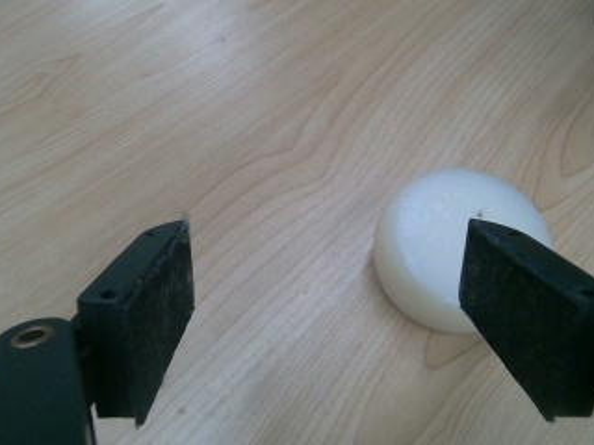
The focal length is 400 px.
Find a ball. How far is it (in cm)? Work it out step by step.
Position in the image: (439, 238)
Endpoints: (399, 309), (504, 182)
Span in the image = √((504 - 399)² + (309 - 182)²) = 165 px
True span ≈ 6.7 cm
Depth = focal length · true span / span in the image = 400 · 6.7 / 165 = 16.2 cm
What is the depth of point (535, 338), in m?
0.075
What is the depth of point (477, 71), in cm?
24.3
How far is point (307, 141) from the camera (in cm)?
22.2
